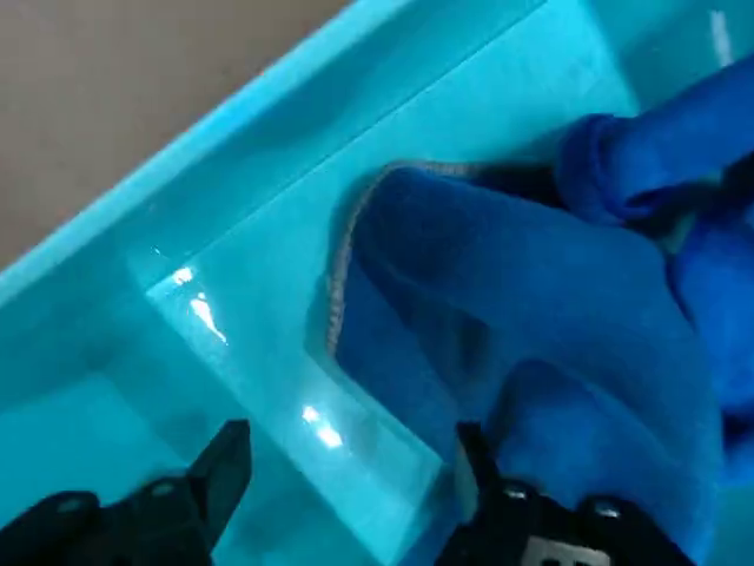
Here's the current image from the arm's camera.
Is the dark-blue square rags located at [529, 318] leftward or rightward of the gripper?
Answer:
It's right for the dark-blue square rags located at [529, 318].
